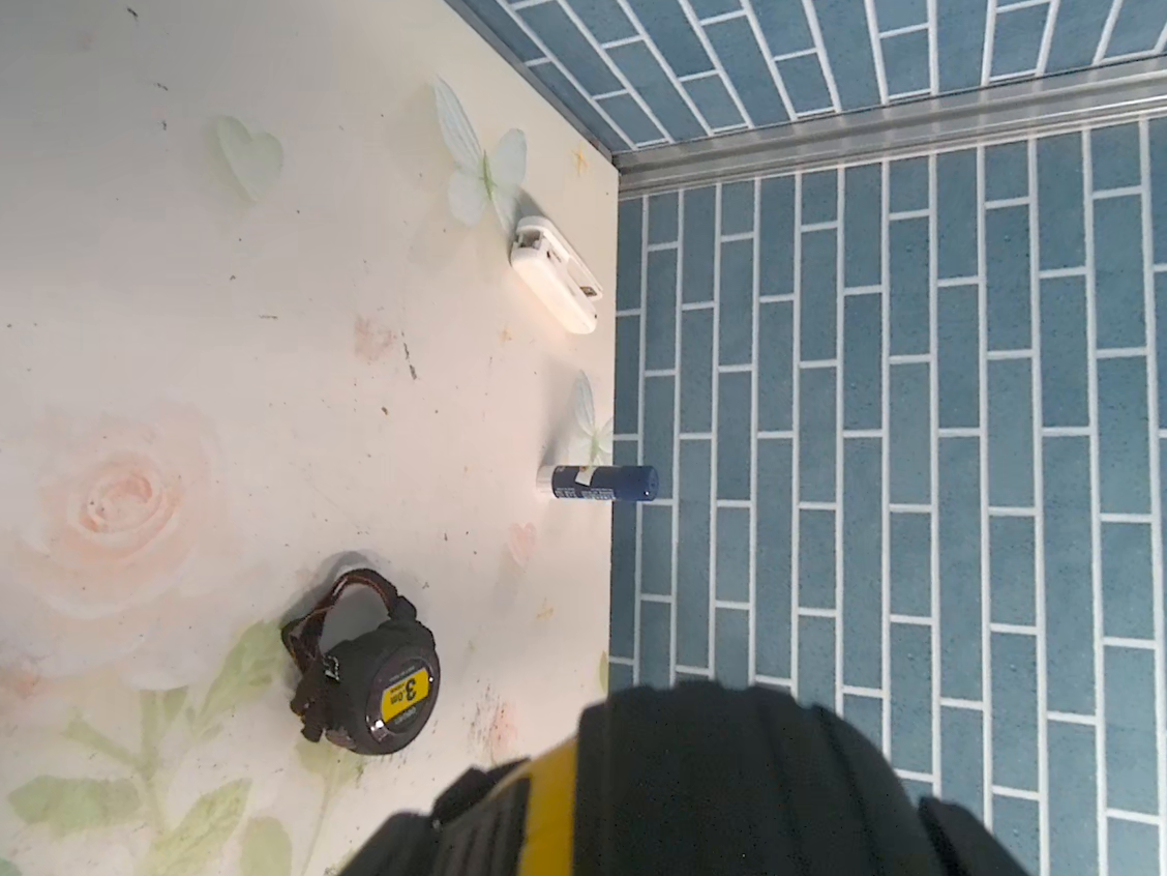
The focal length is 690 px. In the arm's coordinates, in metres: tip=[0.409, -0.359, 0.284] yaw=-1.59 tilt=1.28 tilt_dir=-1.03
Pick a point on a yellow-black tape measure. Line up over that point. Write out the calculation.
Yellow-black tape measure: at (552, 837)
Going straight down, the gripper lands at: (489, 788)
Offset right in the image ≈ -0.025 m, ignoring height (the point only appears right of the landing spot because of the viewpoint)
Offset up in the image ≈ 0.009 m, ignoring height (the point only appears below the landing spot because of the viewpoint)
Image right, in the arm's axes = (cos(yaw), sin(yaw)) = (cos(-1.59), sin(-1.59)) = (-0.019, -1.000)
Image up, in the arm's axes = (-sin(yaw), cos(yaw)) = (1.000, -0.019)
Move = offset right × image right + offset up × image up = -0.025 × (-0.019, -1.000) + 0.009 × (1.000, -0.019) = (0.009, 0.025) m
New position = tip + move = (0.409, -0.359) + (0.009, 0.025) = (0.418, -0.334) m
Distance to move = √(0.009² + 0.025²) = 0.027 m
Lined up to begin with (within 0.02 m)? 0.027 ≥ 0.02, so no
